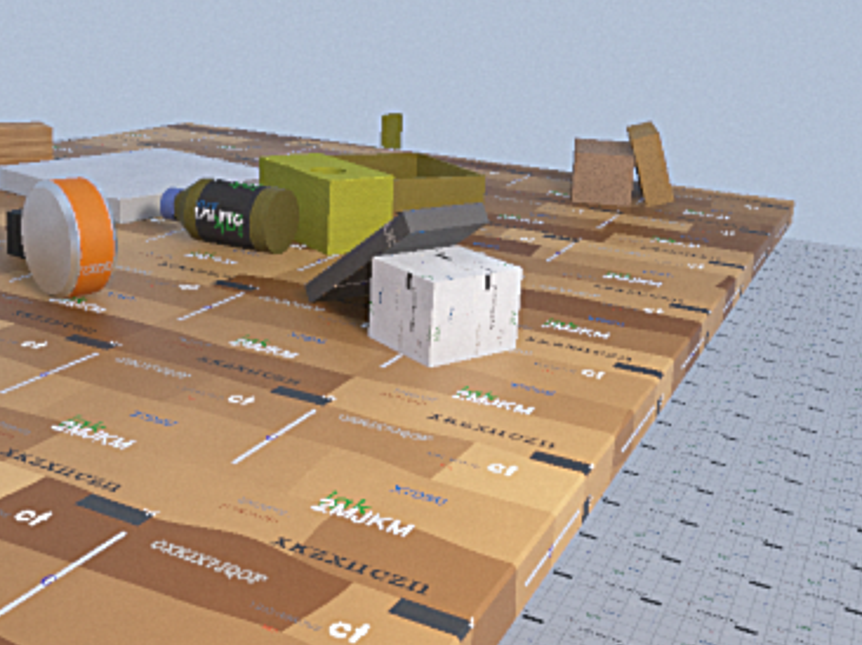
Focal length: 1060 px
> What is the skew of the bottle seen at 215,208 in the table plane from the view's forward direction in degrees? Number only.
68
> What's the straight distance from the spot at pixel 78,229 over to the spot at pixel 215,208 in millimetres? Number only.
189
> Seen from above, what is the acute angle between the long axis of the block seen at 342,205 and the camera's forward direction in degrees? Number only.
38
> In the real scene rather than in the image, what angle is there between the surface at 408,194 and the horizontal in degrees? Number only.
90
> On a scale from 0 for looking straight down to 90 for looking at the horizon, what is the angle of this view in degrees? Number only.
72
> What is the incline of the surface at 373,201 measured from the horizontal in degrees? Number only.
90
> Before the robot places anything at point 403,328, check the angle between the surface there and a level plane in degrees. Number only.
90
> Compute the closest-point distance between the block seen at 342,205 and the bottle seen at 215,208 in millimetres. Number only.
9
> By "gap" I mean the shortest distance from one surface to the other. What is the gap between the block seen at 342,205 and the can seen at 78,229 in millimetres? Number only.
212
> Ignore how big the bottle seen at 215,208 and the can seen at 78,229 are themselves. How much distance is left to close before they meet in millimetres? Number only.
131
